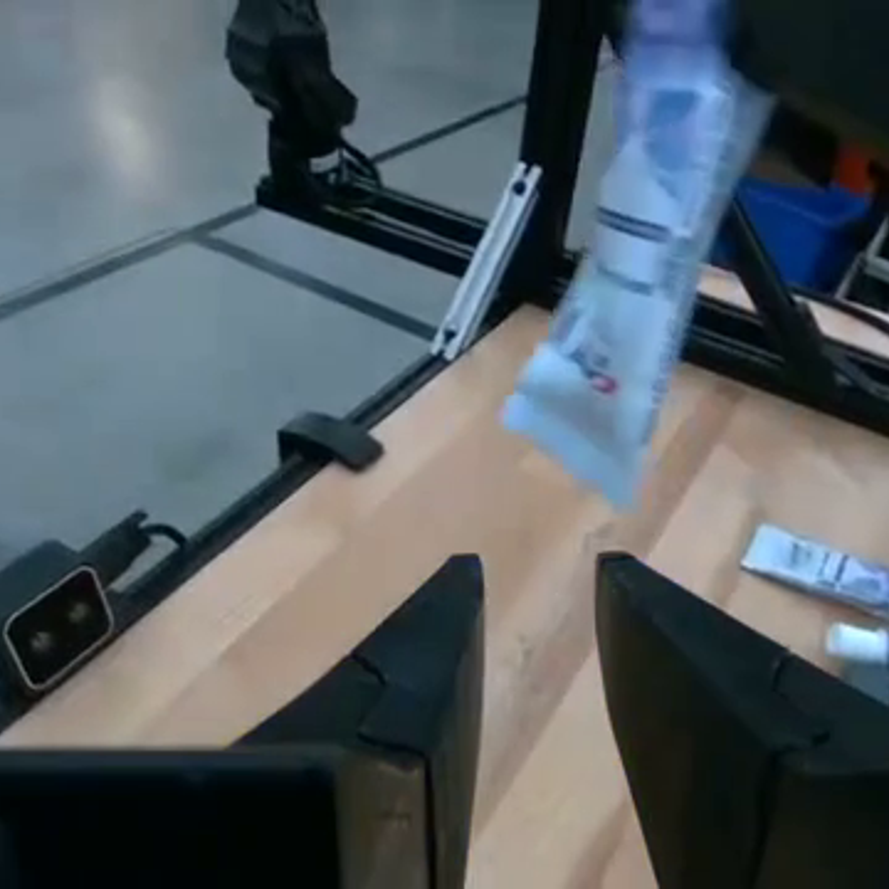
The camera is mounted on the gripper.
Centering the tool tip on the white toothpaste tube located at (791, 559) calls for a sideways translation of 17.0 cm to the right.
The z-distance from the camera to the white toothpaste tube located at (791, 559) is 43.4 cm.
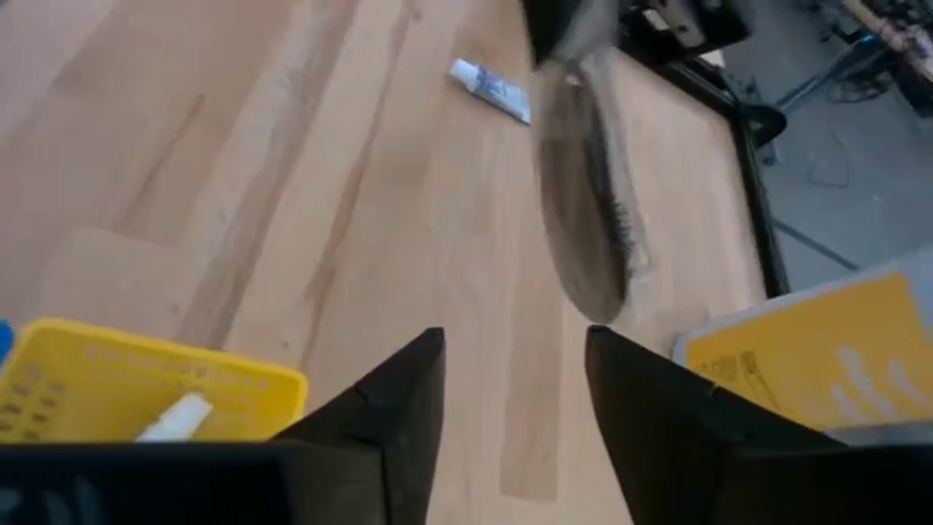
Centering the tool tip on the yellow basket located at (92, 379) calls for a sideways translation of 18.7 cm to the left.
The z-distance from the camera to the white tube located at (481, 80) is 44.2 cm.
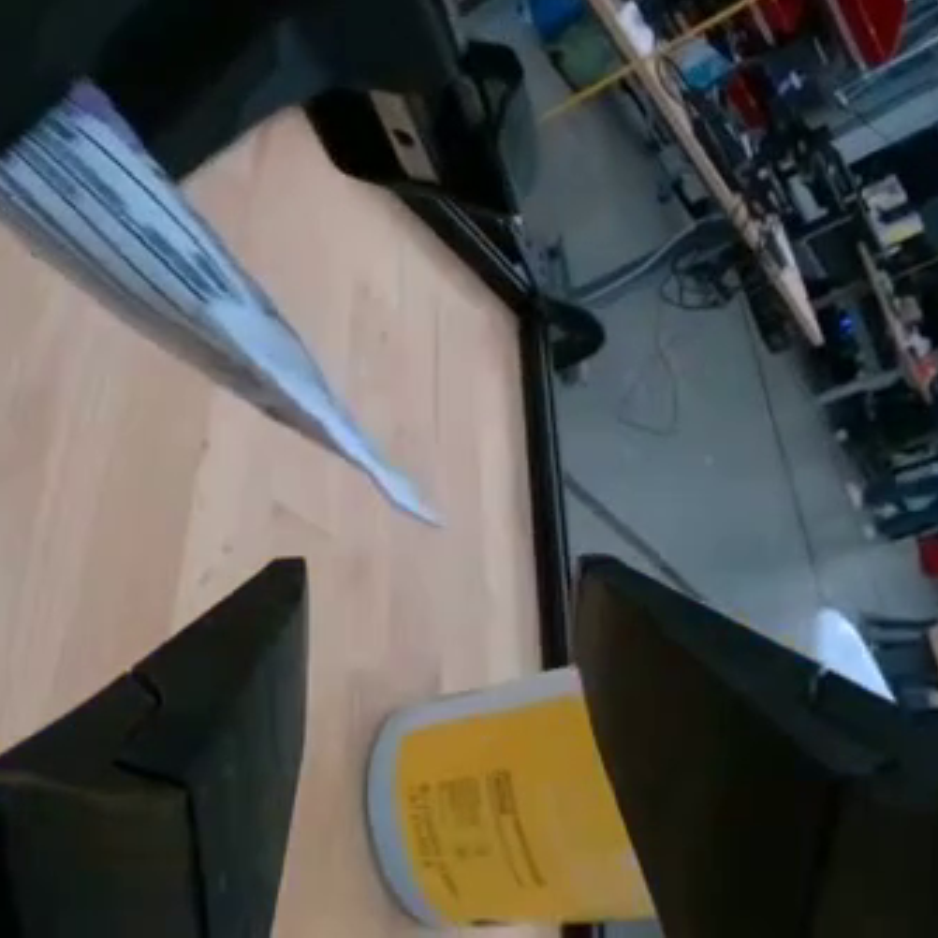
Centering the tool tip on the yellow bin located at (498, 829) calls for a sideways translation of 5.1 cm to the right.
The z-distance from the camera to the yellow bin is 37.8 cm.
